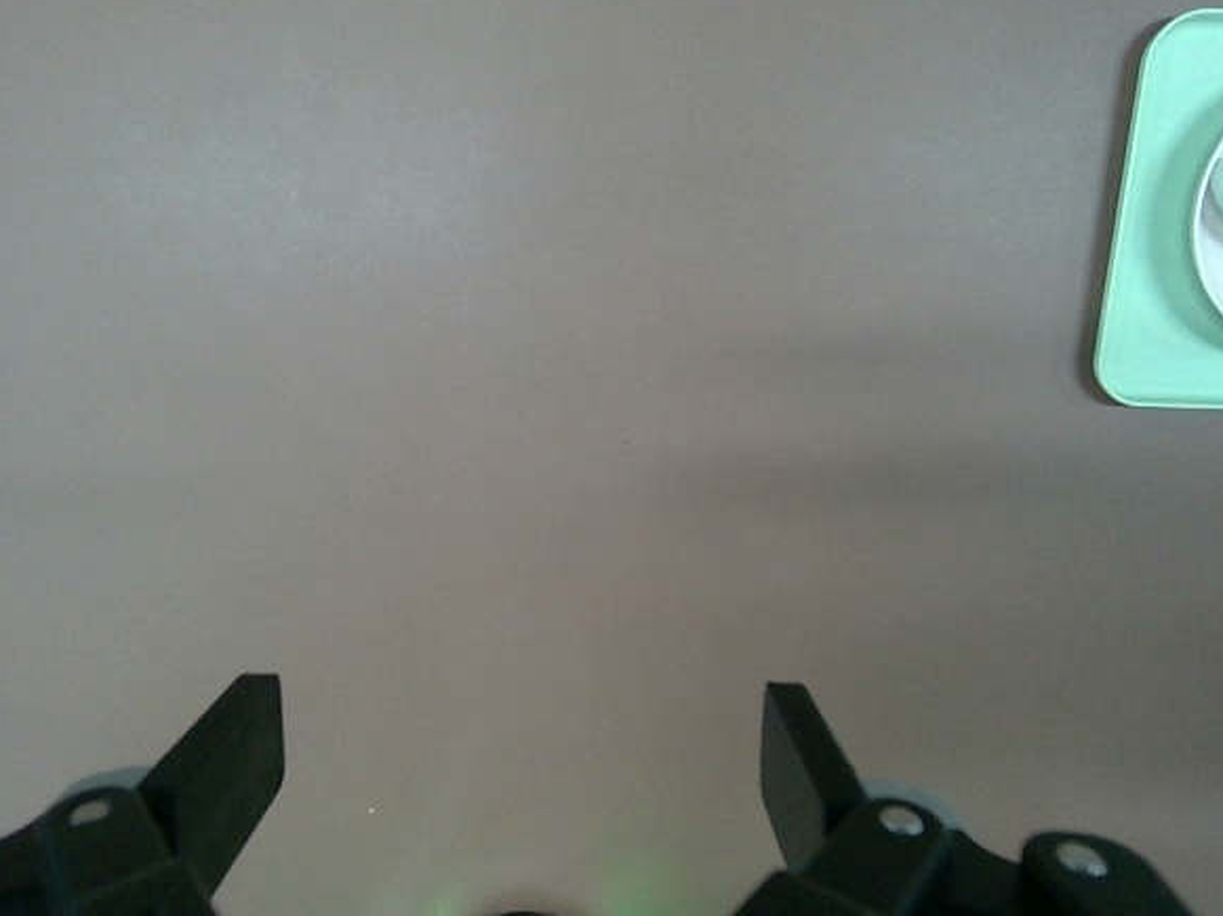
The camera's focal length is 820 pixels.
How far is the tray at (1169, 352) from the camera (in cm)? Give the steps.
Real span ≈ 25.9 cm
Opposite edges: (1168, 26), (1168, 405)
Span in pixels = 405 - 26 = 379 px
Distance = focal length * real span / span in pixels = 820 * 25.9 / 379 = 56.0 cm
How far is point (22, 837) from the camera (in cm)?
10.9
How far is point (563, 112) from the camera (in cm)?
57.2
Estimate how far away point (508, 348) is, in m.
0.605
